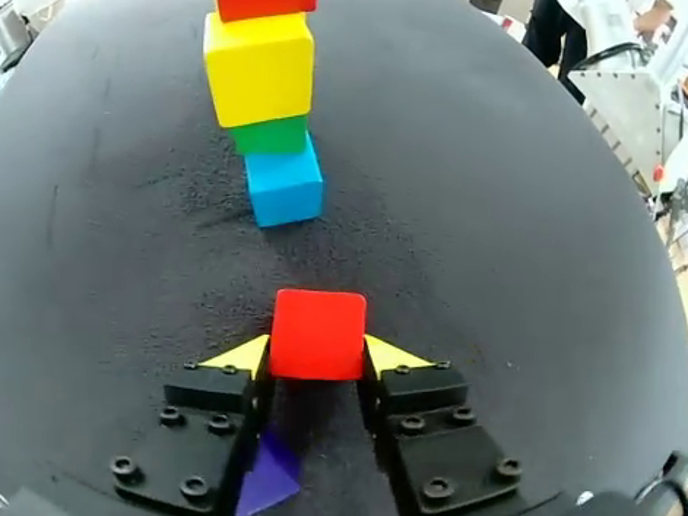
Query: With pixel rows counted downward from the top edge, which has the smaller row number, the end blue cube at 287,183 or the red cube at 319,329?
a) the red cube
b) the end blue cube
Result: b)
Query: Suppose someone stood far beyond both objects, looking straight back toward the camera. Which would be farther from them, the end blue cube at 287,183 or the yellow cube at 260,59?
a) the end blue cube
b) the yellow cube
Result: b)
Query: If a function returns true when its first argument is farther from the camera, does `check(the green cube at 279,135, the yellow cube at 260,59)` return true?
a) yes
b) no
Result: a)
